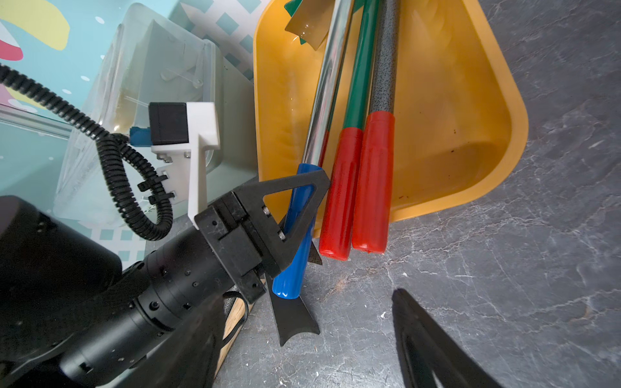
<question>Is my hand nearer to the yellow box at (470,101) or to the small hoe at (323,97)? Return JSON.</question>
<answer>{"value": "small hoe"}</answer>
